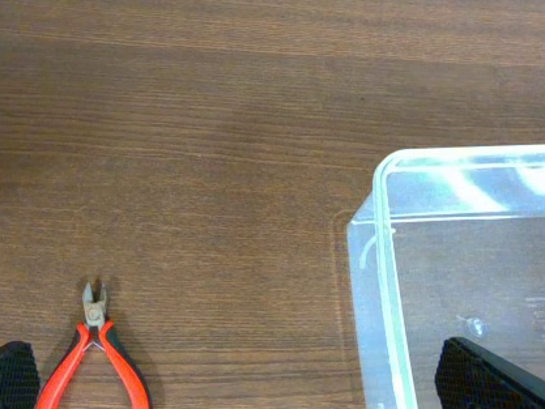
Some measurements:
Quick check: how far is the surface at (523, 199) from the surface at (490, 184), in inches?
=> I'd say 1.9 inches.
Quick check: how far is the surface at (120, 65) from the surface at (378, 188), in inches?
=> I'd say 9.6 inches.
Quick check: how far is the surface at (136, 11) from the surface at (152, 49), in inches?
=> I'd say 1.7 inches.
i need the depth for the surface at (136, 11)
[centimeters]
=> Looks like 37.0 centimeters.
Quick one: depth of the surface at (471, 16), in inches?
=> That's 15.8 inches.
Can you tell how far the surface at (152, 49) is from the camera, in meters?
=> 0.358 meters, roughly.
